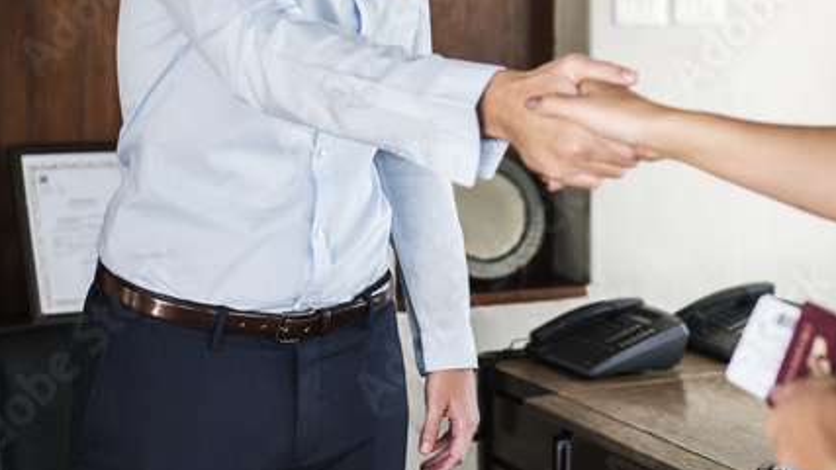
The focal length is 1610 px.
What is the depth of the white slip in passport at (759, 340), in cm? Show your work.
Edges: (781, 299), (745, 391)
True span ≈ 7.6 cm
Span in pixels = √((781 − 745)² + (391 − 299)²) = 99 px
Distance from the camera = focal length × true span ÷ span in pixels = 1610 × 7.6 ÷ 99 = 123.6 cm
